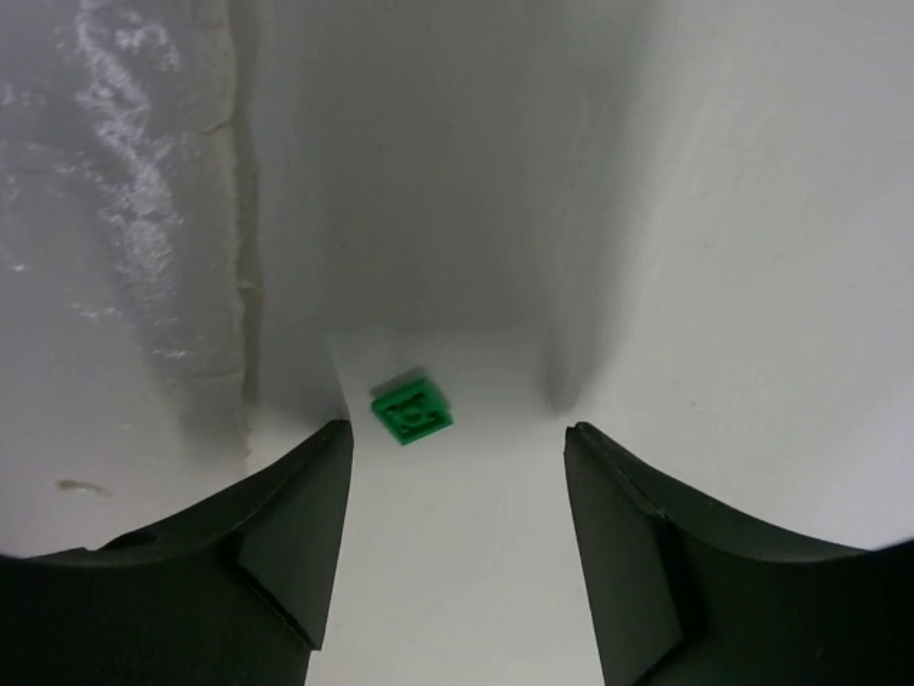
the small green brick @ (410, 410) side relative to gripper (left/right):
left
